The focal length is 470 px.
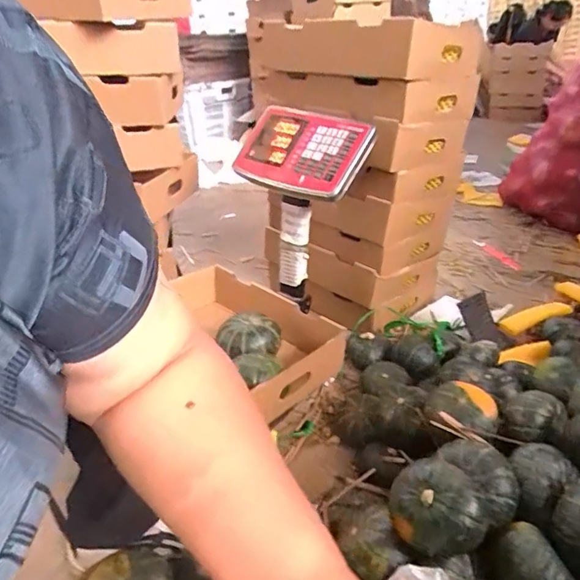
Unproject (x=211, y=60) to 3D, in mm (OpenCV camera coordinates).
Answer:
(-386, -1124, 2328)

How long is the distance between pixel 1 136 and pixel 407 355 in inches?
31.45

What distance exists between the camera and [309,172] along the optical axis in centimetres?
81.2

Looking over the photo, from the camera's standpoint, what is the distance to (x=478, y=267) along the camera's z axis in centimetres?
135.8

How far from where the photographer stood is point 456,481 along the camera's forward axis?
1.589 feet

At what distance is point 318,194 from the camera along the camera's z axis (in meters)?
0.779

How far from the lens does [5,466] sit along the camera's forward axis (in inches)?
7.08

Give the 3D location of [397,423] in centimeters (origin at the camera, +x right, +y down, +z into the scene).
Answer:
(15.9, 19.7, 69.8)

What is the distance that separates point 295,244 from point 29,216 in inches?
29.32

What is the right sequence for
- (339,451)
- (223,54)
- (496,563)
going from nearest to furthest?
(496,563) < (339,451) < (223,54)

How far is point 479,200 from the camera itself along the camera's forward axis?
73.85 inches

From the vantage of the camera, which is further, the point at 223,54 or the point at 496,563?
the point at 223,54

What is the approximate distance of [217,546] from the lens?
26.2 cm

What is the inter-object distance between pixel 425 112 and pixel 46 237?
2.660 ft

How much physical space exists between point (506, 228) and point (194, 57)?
167.1 centimetres

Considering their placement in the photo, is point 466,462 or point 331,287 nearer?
point 466,462

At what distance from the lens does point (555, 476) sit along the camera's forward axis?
0.544 m

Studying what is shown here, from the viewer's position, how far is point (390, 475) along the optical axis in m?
0.658

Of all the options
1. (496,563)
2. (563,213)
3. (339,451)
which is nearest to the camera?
(496,563)

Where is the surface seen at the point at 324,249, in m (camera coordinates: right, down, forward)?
(0.077, -0.091, 1.056)

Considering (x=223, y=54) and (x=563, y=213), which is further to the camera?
(x=223, y=54)

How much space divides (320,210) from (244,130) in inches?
69.41

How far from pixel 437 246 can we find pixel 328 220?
278 mm
